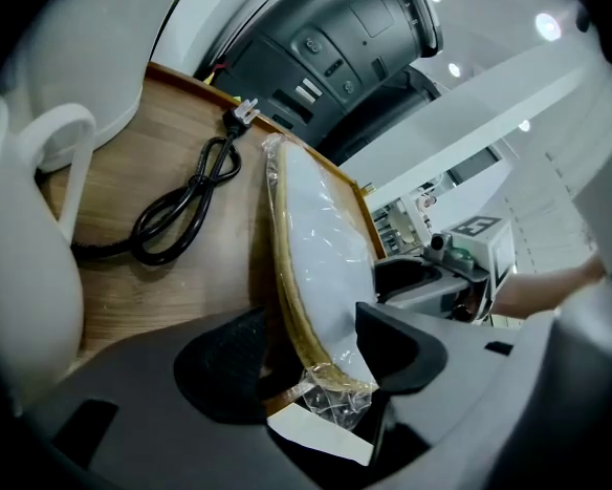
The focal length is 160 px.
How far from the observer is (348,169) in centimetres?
71.7

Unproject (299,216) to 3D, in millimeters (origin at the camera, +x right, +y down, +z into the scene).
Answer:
(-6, -23, 125)

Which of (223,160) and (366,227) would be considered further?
(366,227)

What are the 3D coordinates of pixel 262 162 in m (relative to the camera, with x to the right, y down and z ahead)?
(-0.051, -0.095, 0.166)

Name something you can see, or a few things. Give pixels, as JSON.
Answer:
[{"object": "dark machine", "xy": [348, 41]}]

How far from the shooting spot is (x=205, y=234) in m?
0.101

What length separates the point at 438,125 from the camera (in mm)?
417

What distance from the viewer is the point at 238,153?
138mm

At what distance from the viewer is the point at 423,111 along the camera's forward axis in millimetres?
450

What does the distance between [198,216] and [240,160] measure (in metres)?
0.088

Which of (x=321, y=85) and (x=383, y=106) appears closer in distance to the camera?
(x=321, y=85)

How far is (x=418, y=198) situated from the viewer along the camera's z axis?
2.704m

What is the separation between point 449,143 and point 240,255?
772mm

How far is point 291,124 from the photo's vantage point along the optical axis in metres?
0.575

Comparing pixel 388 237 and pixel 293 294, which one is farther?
pixel 388 237

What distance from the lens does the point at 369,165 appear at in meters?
0.640

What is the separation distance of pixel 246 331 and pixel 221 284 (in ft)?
0.123

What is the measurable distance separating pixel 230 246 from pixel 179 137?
0.109m
